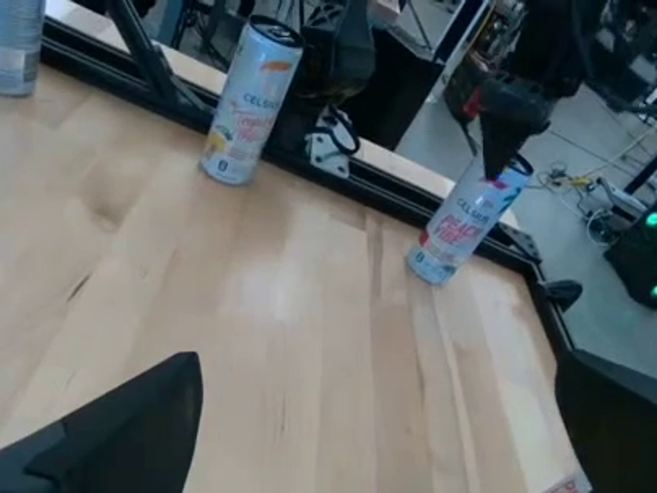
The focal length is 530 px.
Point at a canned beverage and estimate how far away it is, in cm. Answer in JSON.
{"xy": [4, 26], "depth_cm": 45.0}
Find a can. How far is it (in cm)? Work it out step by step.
Pixel: (267, 57)
Edges: (223, 92), (279, 110)
Span in pixels = √((279 - 223)² + (110 - 92)²) = 59 px
Physical span ≈ 5.5 cm
Depth = focal length · physical span / span in pixels = 530 · 5.5 / 59 = 49.4 cm
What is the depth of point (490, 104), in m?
0.411
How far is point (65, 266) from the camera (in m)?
0.386
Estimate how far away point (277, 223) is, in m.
0.543
